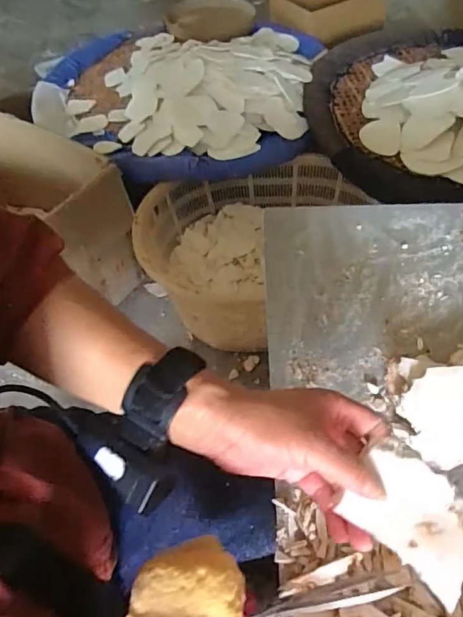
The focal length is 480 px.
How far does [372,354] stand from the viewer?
0.48 m

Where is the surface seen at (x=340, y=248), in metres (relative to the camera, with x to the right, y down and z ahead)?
(0.129, -0.072, 0.558)

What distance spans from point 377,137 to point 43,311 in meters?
0.99

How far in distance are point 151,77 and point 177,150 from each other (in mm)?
338

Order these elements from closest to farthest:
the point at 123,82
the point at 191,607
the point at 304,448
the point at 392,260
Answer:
the point at 191,607, the point at 304,448, the point at 392,260, the point at 123,82

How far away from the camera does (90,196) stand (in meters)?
1.10

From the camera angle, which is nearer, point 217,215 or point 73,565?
point 73,565

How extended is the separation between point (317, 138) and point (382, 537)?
1.01 m

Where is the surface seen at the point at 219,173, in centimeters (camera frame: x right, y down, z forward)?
(-2.6, -32.6, 113.8)

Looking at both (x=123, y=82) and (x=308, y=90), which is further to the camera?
(x=123, y=82)

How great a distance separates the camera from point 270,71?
47.17 inches

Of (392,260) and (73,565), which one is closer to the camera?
(73,565)

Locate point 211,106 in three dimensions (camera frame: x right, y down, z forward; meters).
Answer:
(-0.046, -0.494, 1.151)

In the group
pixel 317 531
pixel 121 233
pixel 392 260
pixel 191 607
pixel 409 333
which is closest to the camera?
pixel 191 607

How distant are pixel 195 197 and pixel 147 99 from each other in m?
0.32

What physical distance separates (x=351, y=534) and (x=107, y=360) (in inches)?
7.66

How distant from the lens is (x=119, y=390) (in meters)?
0.33

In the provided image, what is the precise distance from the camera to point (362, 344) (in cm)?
48.2

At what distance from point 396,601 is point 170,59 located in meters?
1.40

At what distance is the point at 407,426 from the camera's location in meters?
0.41

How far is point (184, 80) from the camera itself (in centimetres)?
121.0

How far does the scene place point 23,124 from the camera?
47.34 inches

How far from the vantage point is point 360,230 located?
57.1 cm
